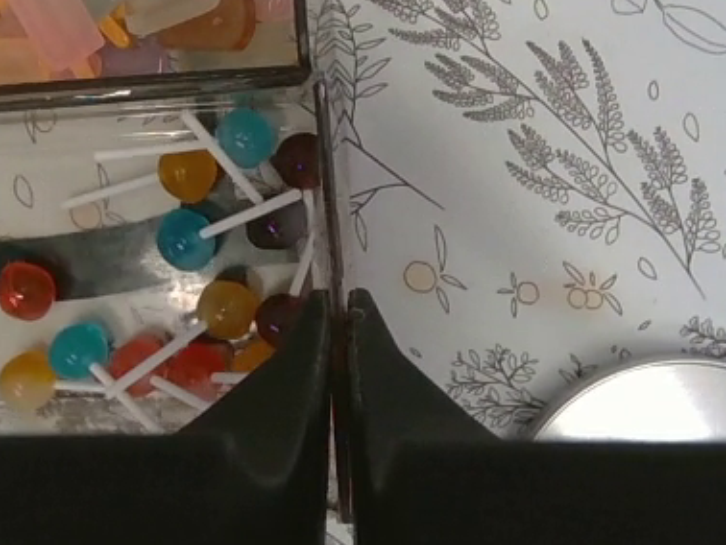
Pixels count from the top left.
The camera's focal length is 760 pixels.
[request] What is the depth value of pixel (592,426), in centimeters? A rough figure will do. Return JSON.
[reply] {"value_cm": 20}
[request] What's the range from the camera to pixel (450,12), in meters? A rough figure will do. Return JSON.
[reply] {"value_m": 0.18}
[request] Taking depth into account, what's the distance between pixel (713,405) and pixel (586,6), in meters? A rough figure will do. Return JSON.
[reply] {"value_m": 0.11}
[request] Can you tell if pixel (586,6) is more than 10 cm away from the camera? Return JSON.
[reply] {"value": true}
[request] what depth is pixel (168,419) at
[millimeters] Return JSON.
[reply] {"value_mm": 204}
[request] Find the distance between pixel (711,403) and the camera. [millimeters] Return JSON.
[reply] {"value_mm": 197}
